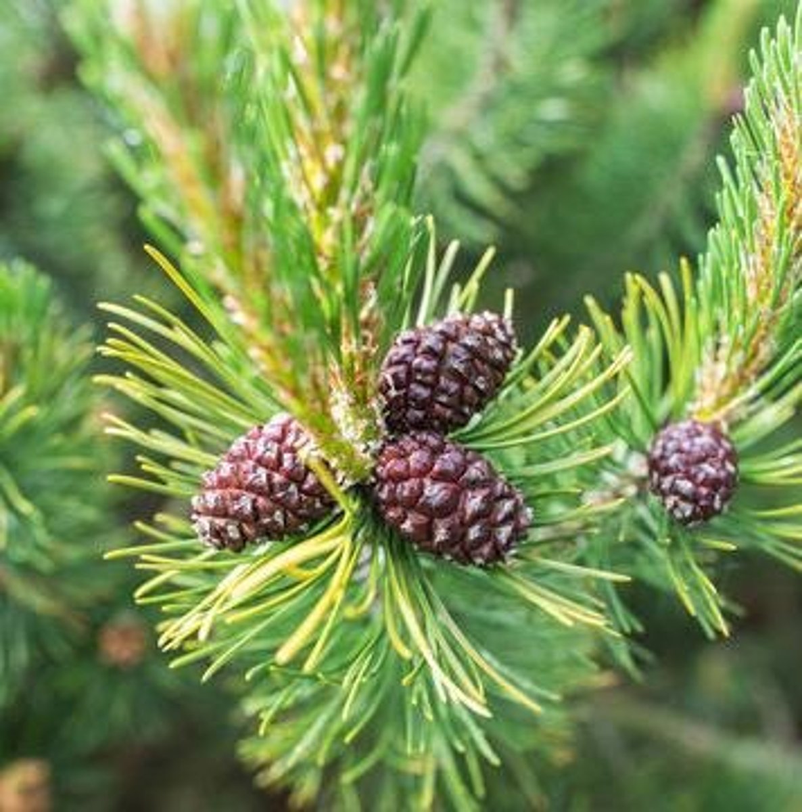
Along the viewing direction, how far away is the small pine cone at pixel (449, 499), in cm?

36.6

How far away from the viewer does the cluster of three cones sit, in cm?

36.7

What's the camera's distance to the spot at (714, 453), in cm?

39.5

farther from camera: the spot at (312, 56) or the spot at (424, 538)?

spot at (424, 538)

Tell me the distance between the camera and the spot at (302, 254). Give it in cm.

33.5

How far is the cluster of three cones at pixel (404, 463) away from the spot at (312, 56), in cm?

8.7

